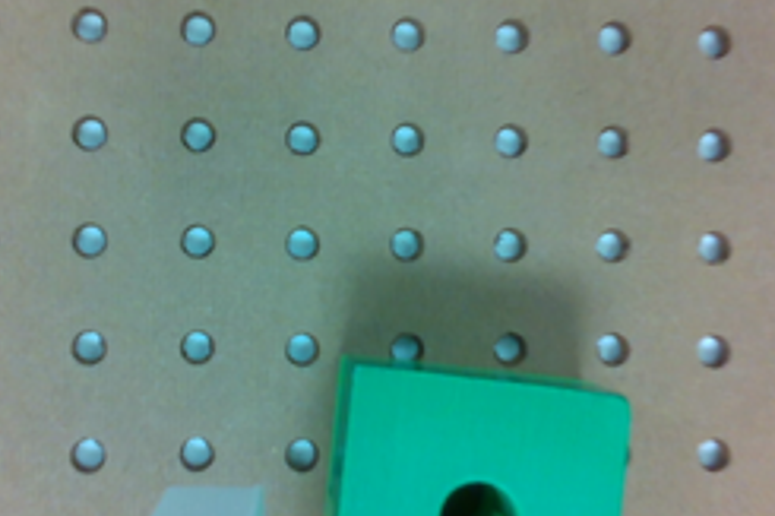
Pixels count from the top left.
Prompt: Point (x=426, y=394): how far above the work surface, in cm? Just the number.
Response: 3.1

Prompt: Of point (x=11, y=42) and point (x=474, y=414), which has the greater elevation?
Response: point (x=474, y=414)

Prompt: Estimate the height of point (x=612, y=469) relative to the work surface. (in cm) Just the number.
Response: 3.1

